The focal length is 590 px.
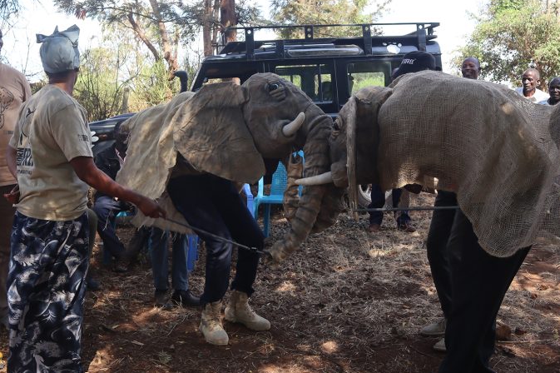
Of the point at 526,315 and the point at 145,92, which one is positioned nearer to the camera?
the point at 526,315

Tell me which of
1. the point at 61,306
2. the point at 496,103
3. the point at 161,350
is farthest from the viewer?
the point at 161,350

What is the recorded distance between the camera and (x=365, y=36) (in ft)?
24.4

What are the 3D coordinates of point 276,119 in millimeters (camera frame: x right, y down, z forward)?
(-20, -392, 3422)

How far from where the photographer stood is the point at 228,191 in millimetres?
3824

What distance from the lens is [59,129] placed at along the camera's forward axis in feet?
9.04

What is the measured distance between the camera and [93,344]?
3.84m

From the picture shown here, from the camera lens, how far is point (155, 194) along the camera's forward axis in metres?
3.40

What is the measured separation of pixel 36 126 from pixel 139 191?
839mm

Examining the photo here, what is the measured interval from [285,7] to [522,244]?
751 inches

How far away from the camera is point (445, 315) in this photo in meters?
3.70

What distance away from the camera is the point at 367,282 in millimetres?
5174

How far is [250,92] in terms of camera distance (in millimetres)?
3554

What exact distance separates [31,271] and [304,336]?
189 centimetres

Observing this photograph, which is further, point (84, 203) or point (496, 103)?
point (84, 203)

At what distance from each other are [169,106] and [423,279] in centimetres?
280

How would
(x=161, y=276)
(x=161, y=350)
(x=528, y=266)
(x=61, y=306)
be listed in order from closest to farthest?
(x=61, y=306) < (x=161, y=350) < (x=161, y=276) < (x=528, y=266)

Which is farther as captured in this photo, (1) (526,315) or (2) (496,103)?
(1) (526,315)

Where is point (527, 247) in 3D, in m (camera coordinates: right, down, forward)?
(1.06, 0.26, 2.56)

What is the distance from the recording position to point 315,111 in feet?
10.9

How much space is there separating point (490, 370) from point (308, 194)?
1.28 metres

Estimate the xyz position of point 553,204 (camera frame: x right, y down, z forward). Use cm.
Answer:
(103, 7, 224)

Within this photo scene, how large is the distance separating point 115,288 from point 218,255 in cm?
182
